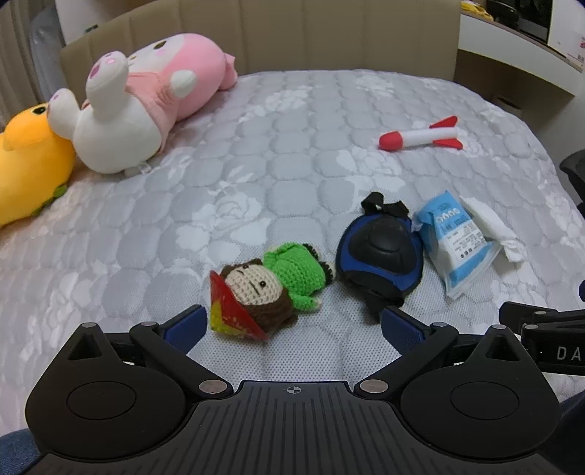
distance from camera to the beige padded headboard located at x=311, y=33 = 26.1in
measured depth of the surface at x=231, y=167 = 17.1in
depth reading for the surface at x=198, y=30 = 25.0in
